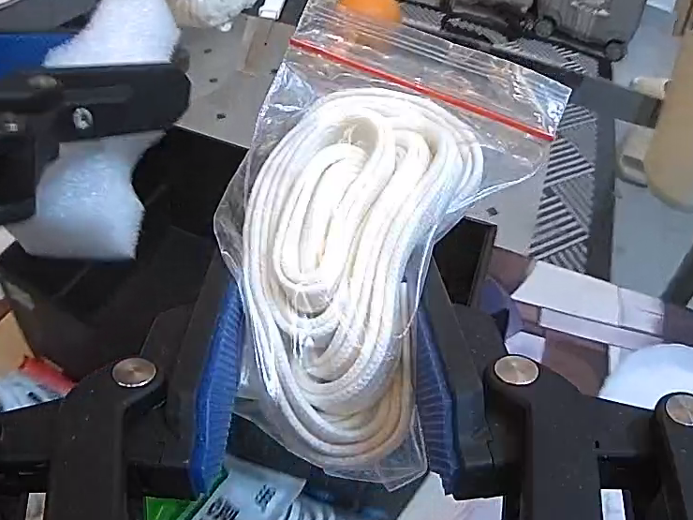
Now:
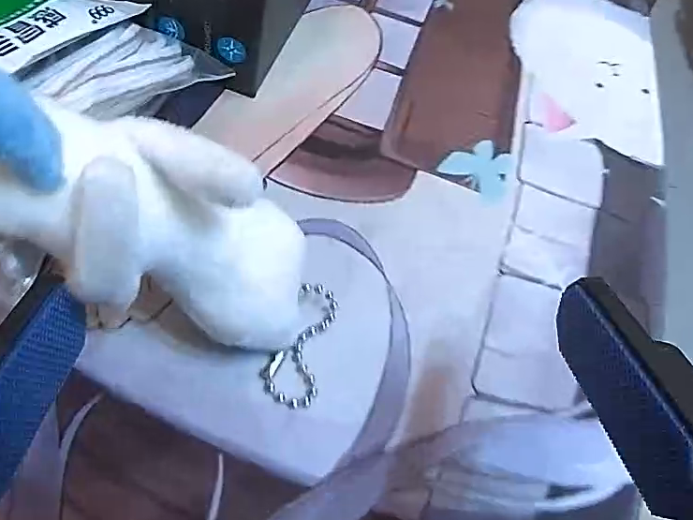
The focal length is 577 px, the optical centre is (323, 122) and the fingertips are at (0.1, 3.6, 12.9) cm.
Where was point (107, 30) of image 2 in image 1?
out of view
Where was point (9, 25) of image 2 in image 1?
out of view
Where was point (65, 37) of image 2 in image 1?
out of view
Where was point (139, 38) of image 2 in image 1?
[303, 519]
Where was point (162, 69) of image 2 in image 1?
out of view
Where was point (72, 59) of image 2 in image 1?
out of view
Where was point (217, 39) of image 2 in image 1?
[364, 508]
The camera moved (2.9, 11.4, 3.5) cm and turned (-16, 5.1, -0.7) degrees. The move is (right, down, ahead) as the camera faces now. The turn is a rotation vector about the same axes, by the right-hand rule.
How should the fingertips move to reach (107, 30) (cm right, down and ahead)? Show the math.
In image 1: out of view, so can't triangulate
Depth by eye ≈ 16.3 cm
Right of the camera ≈ -6.5 cm
Down from the camera ≈ -2.8 cm
Offset = (right, down, depth) − fingertips = (-6.5, -2.8, 16.3) − (0.1, 3.6, 12.9) = (-6.6, -6.4, 3.4) cm
If I closed now, would that point be between the fingertips? no
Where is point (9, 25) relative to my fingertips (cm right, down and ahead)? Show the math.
In image 1: out of view, so can't triangulate
Depth by eye ≈ 14.4 cm
Right of the camera ≈ -8.9 cm
Down from the camera ≈ -2.7 cm
Offset = (right, down, depth) − fingertips = (-8.9, -2.7, 14.4) − (0.1, 3.6, 12.9) = (-9.0, -6.3, 1.5) cm
If I closed now, would that point be between the fingertips? no
